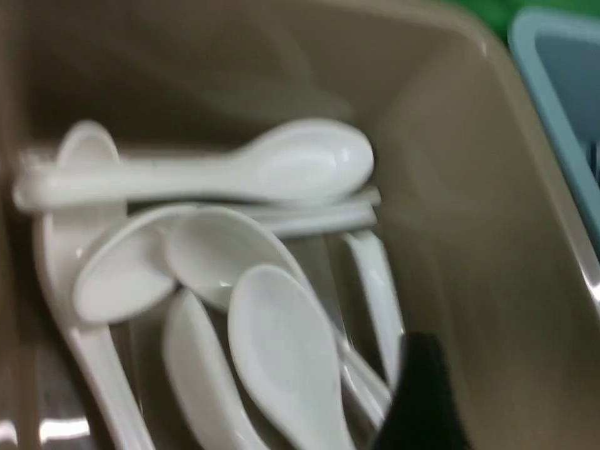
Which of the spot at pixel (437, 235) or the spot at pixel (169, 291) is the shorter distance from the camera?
Should be the spot at pixel (169, 291).
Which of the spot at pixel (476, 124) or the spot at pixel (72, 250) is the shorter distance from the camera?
Should be the spot at pixel (72, 250).
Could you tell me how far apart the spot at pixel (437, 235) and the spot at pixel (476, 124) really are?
Looks like 5.5 cm.
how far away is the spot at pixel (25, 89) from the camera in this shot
The camera is 21.7 cm from the spot at pixel (25, 89).
